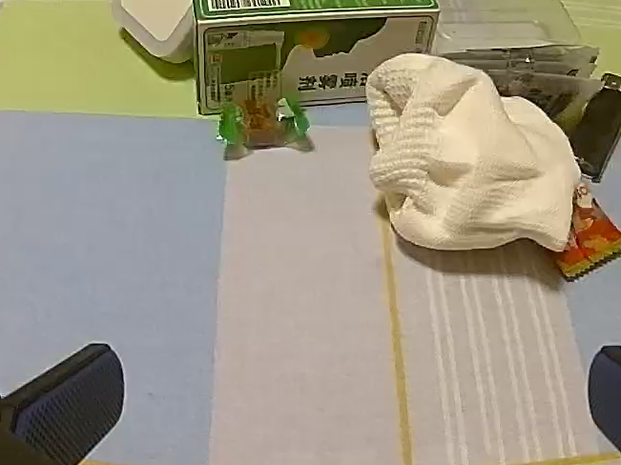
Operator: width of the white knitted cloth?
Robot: 8.5 centimeters
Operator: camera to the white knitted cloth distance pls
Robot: 27.7 centimeters
